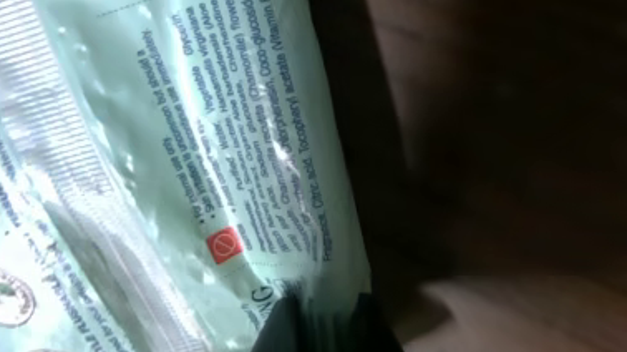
A string stretched from the spot at x=289, y=201 to the spot at x=111, y=55 would measure 3 centimeters.
Relative to the camera, the spot at x=110, y=283 sits at a depth of 9 centimeters.
The camera sees the spot at x=393, y=29 at a depth of 9 centimeters.
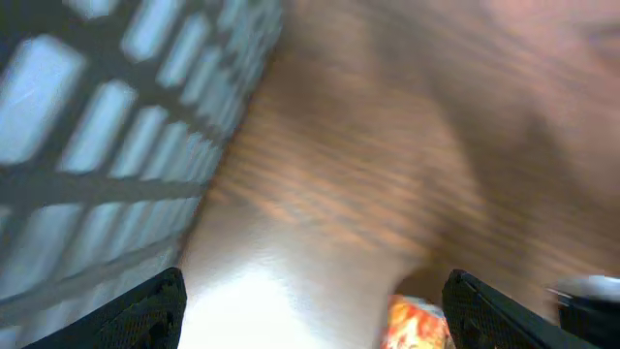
A string stretched from the spot at x=280, y=180 to the spot at x=321, y=23 would measure 15 centimeters.
Relative to the camera, the spot at x=417, y=15 sits at a depth of 29 centimeters.
The camera sees the spot at x=517, y=156 at a depth of 28 centimeters.
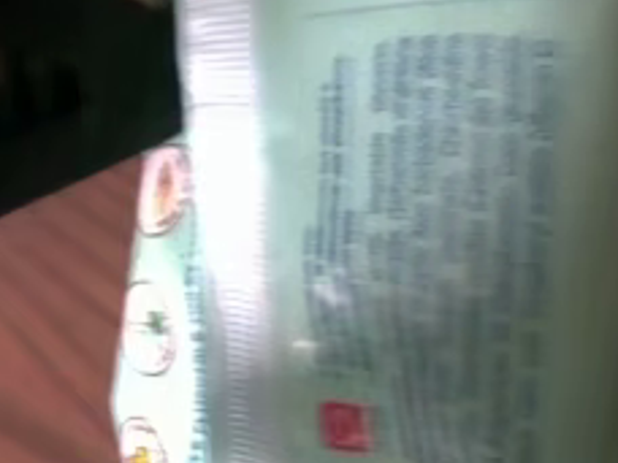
A string stretched from the spot at x=33, y=274 to the spot at x=608, y=434 would measure 12 centimeters.
Relative to the camera, the spot at x=608, y=434 sits at a depth of 8 centimeters.
The camera sees the spot at x=50, y=396 at a depth of 17 centimeters.
